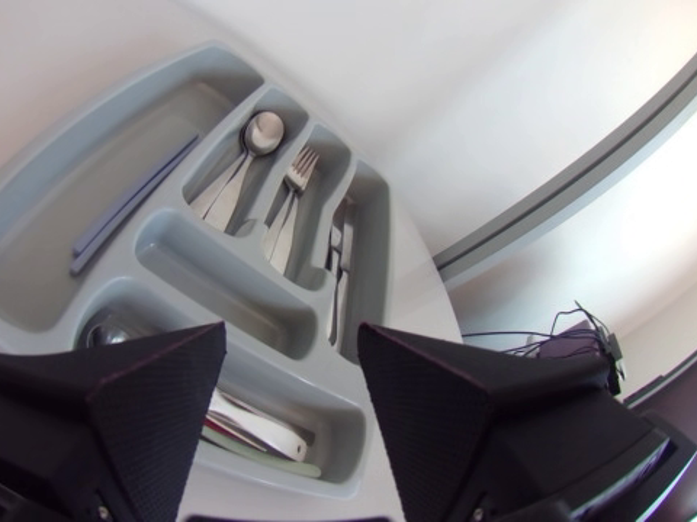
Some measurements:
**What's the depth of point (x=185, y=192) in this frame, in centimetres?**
19.4 centimetres

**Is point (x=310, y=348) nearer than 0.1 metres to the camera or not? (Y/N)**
N

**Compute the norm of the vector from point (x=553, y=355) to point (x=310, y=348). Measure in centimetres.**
82.4 centimetres

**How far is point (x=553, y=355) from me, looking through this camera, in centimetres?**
74.5 centimetres

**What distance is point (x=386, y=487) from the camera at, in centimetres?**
24.2 centimetres

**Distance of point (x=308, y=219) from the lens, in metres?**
0.326 metres

